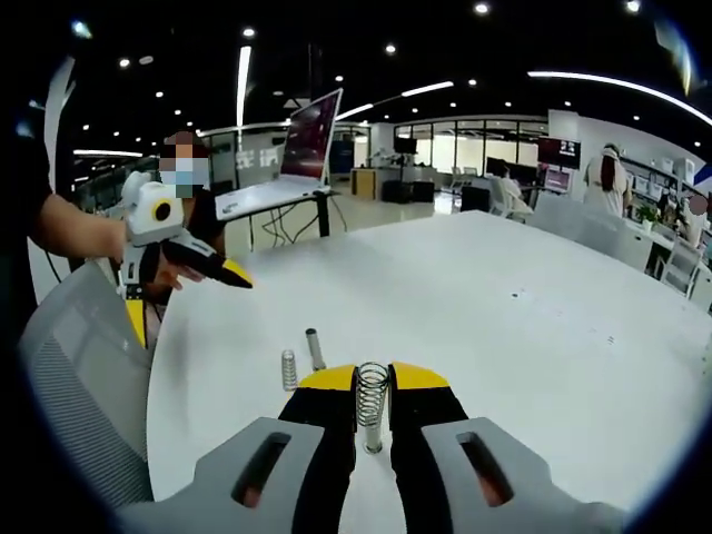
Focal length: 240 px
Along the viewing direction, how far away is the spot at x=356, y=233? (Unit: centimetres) About 70.8 cm from the camera.
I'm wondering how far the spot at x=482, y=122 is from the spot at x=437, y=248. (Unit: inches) Estimated: 228.3 in.
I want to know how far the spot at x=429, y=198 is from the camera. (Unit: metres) I'd estimate 5.088 m.
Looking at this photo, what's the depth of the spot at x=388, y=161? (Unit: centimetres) Its depth is about 513.8 cm.
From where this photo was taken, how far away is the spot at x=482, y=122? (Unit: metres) The spot at x=482, y=122 sits about 4.487 m away.
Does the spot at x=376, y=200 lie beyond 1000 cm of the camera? No
